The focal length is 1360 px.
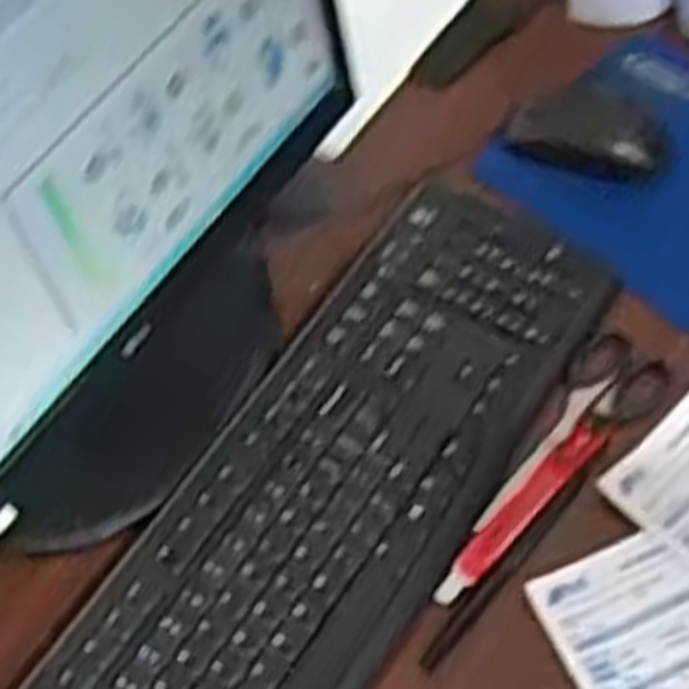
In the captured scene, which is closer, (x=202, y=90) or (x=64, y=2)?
(x=64, y=2)

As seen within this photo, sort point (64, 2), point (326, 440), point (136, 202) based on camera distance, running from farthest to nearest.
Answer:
point (326, 440) > point (136, 202) > point (64, 2)

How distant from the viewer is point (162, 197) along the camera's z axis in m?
0.73

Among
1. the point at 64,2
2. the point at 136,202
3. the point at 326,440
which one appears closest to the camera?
the point at 64,2

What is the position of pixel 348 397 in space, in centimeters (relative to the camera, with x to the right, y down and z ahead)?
(0.3, 3.1, 80.4)

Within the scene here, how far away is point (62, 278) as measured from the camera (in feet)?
2.25

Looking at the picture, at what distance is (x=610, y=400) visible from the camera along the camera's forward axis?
0.80 m

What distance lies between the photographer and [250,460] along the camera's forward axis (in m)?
0.78

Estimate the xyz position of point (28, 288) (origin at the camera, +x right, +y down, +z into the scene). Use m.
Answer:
(-0.153, -0.027, 0.672)

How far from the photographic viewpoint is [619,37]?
3.213ft

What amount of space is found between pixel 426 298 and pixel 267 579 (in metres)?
0.20

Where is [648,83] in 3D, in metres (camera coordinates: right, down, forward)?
(0.212, -0.182, 0.935)

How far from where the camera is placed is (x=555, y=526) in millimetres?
759

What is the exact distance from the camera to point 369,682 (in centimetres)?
71.5

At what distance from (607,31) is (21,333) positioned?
514mm

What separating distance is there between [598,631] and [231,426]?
243mm

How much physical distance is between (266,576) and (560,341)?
0.748 ft

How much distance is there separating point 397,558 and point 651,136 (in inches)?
13.74

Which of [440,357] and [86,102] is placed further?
[440,357]

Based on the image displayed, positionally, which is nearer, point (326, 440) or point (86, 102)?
point (86, 102)

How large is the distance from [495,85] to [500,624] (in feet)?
1.41

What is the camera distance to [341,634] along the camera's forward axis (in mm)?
725

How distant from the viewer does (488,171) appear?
89.5 cm
